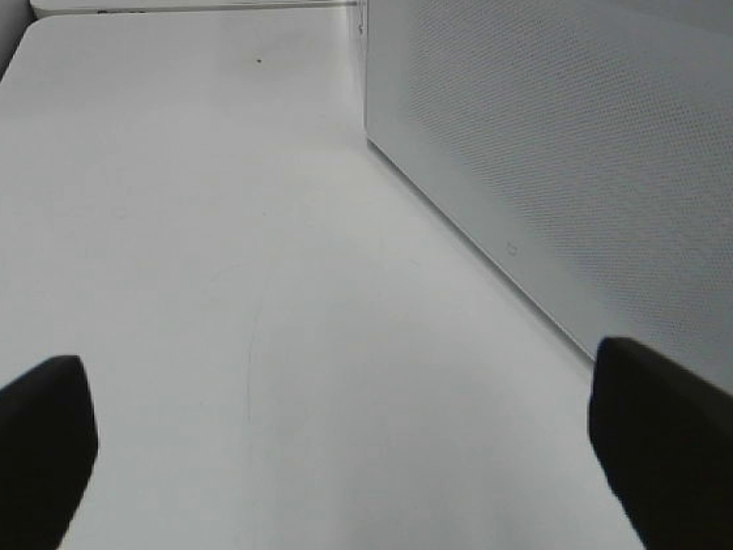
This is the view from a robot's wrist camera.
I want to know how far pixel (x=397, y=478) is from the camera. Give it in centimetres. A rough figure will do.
It's 38 centimetres away.
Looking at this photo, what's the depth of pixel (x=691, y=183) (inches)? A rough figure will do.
Pixel (x=691, y=183) sits about 12 inches away.
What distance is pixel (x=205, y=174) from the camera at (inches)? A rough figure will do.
21 inches.
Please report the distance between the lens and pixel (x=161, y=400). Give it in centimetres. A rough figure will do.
Estimated at 41 centimetres.
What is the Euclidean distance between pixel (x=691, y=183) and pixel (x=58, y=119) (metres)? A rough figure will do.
0.52 metres or so.
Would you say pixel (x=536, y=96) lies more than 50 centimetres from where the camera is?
no
